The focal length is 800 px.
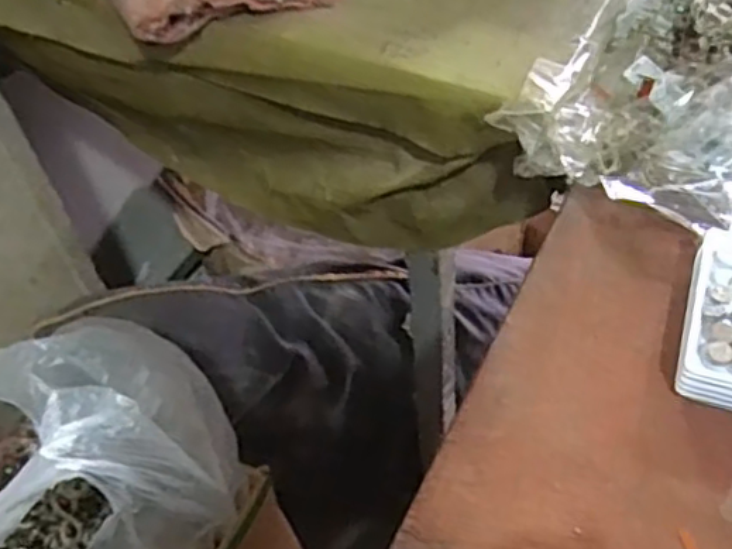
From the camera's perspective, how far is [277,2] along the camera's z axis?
52.1 cm

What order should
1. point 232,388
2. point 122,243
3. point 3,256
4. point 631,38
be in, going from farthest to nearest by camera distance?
point 122,243
point 232,388
point 3,256
point 631,38

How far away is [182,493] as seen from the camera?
0.442 metres

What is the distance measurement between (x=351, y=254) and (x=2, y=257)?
521mm

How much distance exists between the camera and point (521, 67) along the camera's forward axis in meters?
0.484

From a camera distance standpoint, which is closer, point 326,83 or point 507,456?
point 507,456

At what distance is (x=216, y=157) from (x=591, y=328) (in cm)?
36.3

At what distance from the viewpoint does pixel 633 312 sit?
0.400m

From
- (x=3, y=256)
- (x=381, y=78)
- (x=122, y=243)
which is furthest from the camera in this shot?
(x=122, y=243)

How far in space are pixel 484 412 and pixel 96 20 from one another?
15.40 inches

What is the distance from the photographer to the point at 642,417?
35.8cm

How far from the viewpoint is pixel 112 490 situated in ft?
1.309

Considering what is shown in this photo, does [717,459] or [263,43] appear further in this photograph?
[263,43]

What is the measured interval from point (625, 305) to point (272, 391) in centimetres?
49.7

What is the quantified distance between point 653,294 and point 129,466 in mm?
274

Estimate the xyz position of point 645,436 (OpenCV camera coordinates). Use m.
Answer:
(0.128, 0.074, 0.352)

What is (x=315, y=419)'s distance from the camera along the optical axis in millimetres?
849

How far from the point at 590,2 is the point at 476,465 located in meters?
0.340

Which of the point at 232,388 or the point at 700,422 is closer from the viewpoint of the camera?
the point at 700,422

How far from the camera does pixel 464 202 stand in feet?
1.852

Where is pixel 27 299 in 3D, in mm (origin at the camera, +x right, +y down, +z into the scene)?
(-297, 22, 777)

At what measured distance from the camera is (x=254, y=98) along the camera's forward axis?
563mm

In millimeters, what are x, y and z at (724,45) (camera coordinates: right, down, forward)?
(232, -149, 486)
